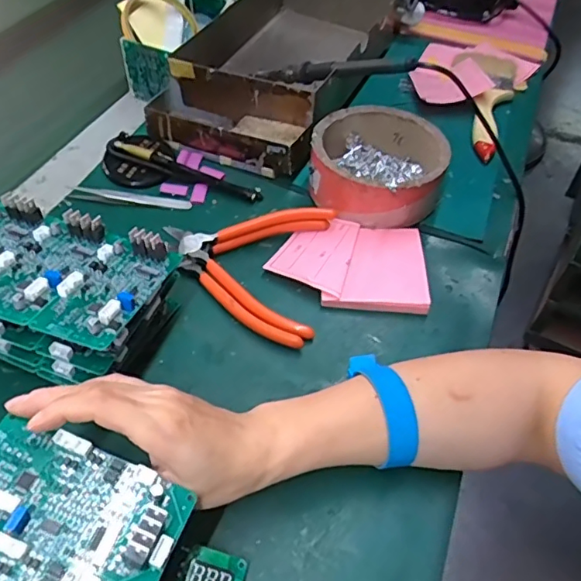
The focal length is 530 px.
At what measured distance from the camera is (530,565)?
944mm

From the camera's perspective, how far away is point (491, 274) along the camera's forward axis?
1.481 ft

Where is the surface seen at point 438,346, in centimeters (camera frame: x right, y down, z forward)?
(11.4, 4.3, 41.1)

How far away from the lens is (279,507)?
0.33 meters

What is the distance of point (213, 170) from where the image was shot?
0.52 meters

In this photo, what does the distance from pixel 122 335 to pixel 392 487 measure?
0.20 metres

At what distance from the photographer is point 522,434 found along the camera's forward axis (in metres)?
0.32

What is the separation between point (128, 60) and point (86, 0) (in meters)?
0.30

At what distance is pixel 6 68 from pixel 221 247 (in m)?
0.41

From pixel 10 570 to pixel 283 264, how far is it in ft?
0.91

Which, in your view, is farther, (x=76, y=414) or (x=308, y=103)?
(x=308, y=103)

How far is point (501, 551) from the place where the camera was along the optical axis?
0.96m

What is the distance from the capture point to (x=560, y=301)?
1.14m

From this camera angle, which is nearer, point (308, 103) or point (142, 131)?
point (308, 103)

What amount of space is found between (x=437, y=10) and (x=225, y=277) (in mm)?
531

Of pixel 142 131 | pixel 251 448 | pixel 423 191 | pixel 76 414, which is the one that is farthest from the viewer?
pixel 142 131

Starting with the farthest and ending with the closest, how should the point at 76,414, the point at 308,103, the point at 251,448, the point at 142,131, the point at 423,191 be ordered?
1. the point at 142,131
2. the point at 308,103
3. the point at 423,191
4. the point at 251,448
5. the point at 76,414

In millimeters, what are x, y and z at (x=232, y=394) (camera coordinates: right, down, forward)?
(-41, 74, 378)

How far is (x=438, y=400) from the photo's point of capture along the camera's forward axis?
0.32m

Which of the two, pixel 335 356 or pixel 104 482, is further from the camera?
pixel 335 356

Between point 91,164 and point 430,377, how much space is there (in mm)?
376

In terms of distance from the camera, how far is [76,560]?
0.24 meters

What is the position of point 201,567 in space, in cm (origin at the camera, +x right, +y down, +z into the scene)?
(-4.9, 15.1, 29.2)
